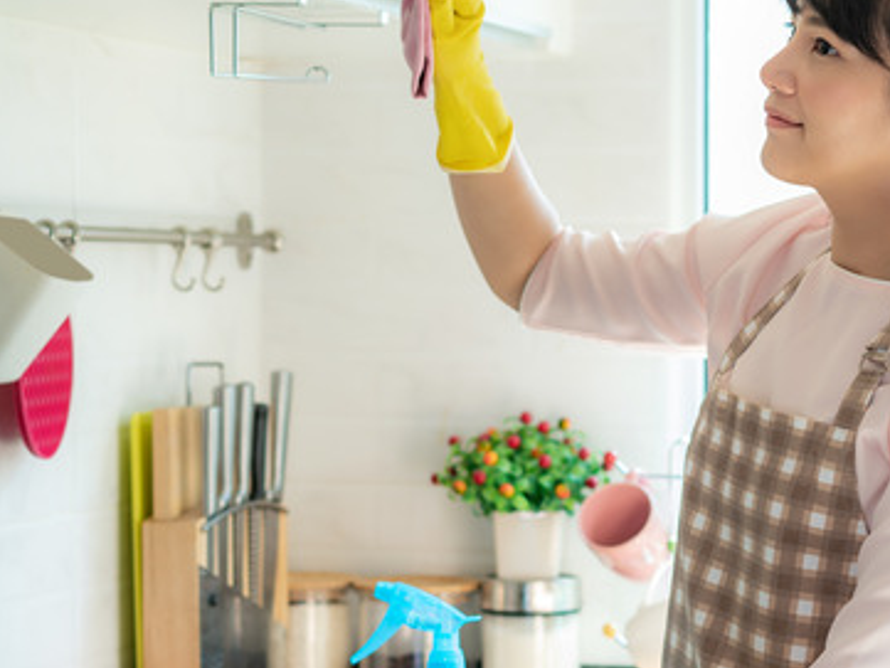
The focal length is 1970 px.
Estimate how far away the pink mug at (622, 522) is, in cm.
233.0
